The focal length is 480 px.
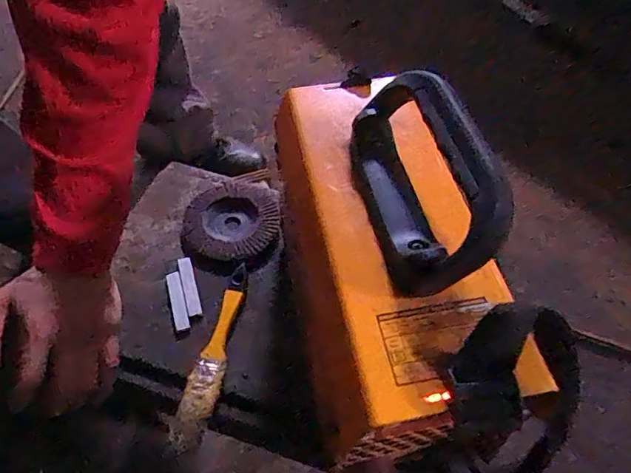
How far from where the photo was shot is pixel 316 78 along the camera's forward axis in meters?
1.164

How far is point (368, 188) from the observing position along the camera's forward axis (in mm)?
296

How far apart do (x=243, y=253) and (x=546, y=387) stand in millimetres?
313

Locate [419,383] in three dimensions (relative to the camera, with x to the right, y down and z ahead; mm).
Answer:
(49, 69, 225)

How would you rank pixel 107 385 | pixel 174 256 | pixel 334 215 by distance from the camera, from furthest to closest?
pixel 174 256 → pixel 107 385 → pixel 334 215

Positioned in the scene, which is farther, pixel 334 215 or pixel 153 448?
pixel 153 448

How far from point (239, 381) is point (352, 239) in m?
0.197

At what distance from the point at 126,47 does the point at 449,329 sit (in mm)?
288

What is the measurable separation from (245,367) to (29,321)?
0.174m

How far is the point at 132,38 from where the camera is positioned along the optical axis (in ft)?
1.113

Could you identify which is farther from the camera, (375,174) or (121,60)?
(121,60)

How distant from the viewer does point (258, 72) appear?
1258 mm

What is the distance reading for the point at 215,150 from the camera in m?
0.931

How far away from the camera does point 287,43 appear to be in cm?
122.2

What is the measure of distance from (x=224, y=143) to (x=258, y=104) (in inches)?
10.74

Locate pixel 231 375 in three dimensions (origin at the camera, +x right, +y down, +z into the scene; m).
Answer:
(-0.071, 0.117, 0.409)

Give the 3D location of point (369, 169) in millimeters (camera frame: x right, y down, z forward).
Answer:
(34, -42, 304)

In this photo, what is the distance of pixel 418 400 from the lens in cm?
22.1

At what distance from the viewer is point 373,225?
0.282m

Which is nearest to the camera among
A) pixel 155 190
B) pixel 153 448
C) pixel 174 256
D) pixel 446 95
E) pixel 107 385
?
pixel 446 95

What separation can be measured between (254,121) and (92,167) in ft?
2.463

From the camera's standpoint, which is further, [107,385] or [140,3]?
[107,385]

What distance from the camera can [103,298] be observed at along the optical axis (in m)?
0.432
